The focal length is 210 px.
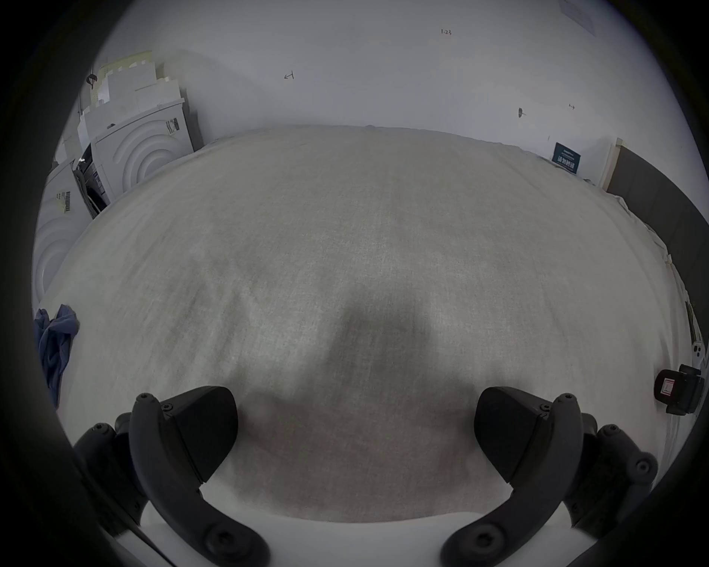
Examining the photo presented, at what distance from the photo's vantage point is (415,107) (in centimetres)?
62.6

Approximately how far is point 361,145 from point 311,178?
18.8 centimetres

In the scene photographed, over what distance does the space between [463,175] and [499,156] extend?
1.023ft

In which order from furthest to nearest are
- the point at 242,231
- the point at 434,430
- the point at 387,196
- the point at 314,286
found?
the point at 387,196 → the point at 242,231 → the point at 314,286 → the point at 434,430

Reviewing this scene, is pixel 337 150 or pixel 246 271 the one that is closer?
pixel 246 271

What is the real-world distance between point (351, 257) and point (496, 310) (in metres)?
0.10

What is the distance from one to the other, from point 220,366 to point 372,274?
100 millimetres

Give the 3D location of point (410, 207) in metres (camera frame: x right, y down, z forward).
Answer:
(0.050, -0.067, 0.177)

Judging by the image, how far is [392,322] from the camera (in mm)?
105

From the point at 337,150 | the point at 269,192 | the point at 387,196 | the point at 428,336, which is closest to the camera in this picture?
the point at 428,336

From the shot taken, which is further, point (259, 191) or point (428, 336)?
point (259, 191)

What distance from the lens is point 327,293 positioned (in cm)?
11.8

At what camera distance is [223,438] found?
0.06m

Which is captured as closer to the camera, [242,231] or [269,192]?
[242,231]

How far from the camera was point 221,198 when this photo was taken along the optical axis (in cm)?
22.0

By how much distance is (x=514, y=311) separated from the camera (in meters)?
0.10

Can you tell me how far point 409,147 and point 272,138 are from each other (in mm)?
417

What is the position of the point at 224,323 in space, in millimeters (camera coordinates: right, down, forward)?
(-74, 23, 106)

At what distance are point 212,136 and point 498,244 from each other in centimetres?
140.0

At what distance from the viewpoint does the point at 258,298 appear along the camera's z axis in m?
0.12

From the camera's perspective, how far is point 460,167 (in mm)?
272

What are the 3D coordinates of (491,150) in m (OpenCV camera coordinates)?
(0.373, -0.365, 0.425)

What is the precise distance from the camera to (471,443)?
64 mm
